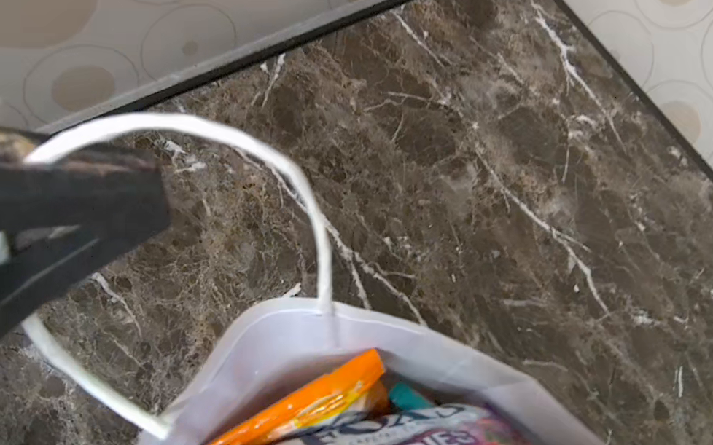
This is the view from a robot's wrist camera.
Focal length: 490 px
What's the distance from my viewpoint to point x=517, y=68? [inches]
22.0 inches
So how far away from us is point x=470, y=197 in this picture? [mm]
485 millimeters
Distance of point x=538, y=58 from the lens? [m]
0.567 meters
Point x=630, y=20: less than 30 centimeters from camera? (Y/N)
N
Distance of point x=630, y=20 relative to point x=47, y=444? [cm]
70.0 centimeters
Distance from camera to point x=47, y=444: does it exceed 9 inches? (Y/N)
Y
